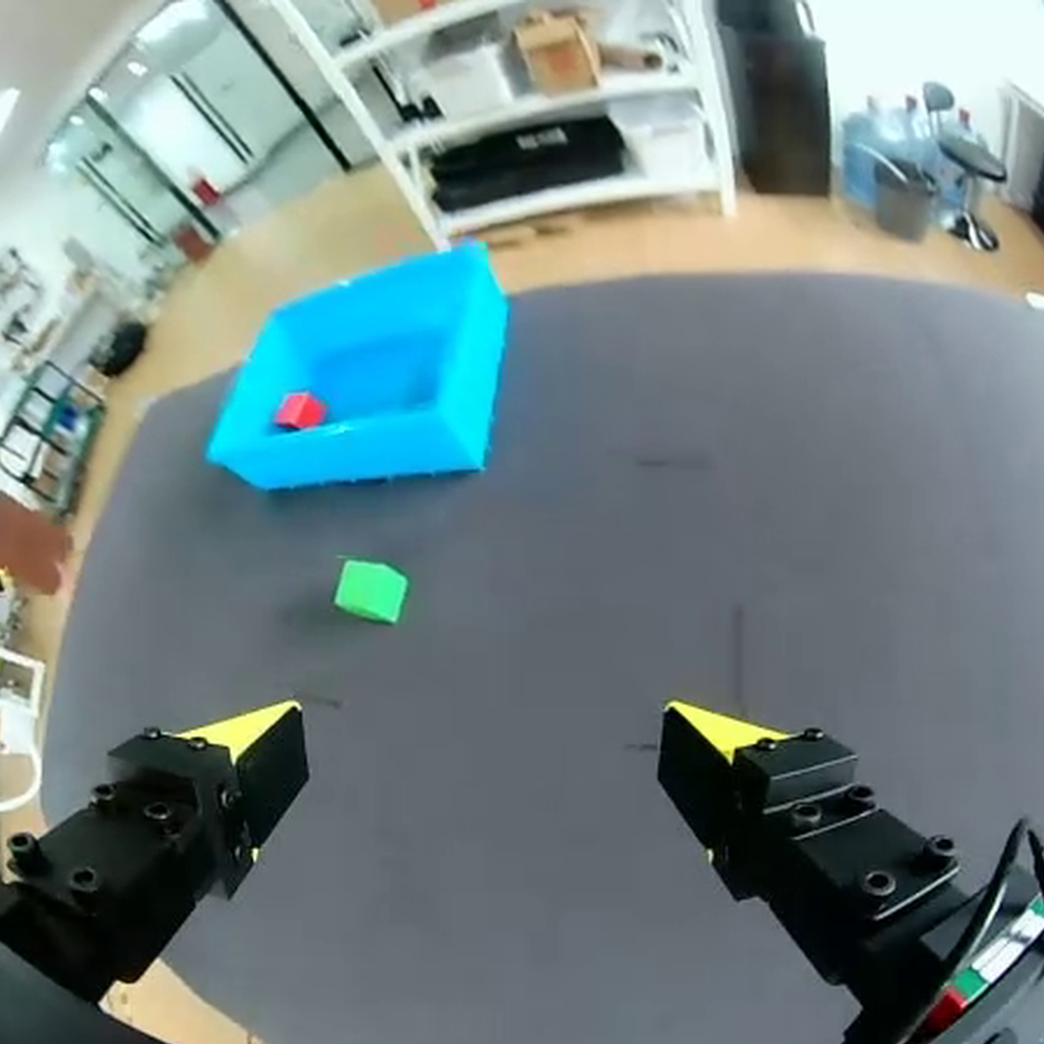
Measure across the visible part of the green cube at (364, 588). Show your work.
Physical span: about 4.1 cm
Edge pixels: (341, 583), (404, 598)
Apparent span = sqrt((404 - 341)^2 + (598 - 583)^2) = 65 px
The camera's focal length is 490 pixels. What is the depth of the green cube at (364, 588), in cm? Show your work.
Distance = focal length * physical span / apparent span = 490 * 4.1 / 65 = 30.9 cm
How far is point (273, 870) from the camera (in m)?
0.267
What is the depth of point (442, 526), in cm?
32.3
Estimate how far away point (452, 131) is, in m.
1.169
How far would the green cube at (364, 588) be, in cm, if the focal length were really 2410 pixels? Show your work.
Distance = focal length * physical span / apparent span = 2410 * 4.1 / 65 = 152.0 cm
